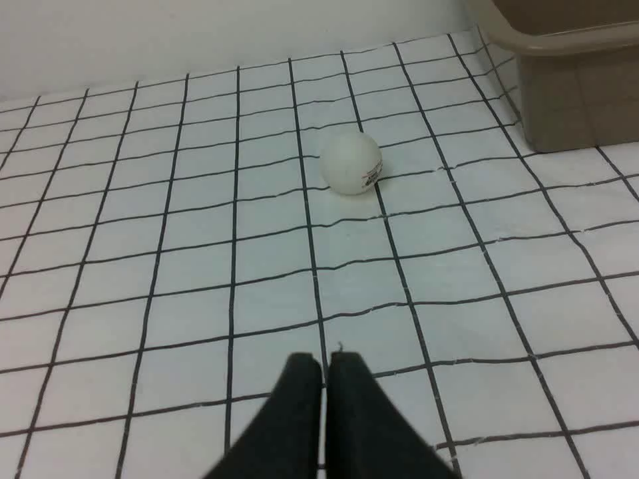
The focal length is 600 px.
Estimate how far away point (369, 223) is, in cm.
36.5
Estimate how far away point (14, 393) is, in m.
0.304
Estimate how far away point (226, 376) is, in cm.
29.3
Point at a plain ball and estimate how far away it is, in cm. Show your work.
Pixel: (351, 157)
Opposite edges: (319, 163), (381, 163)
Apparent span = 381 - 319 = 62 px
Physical span ~ 3.9 cm
Distance from the camera = focal length * physical span / apparent span = 600 * 3.9 / 62 = 37.7 cm
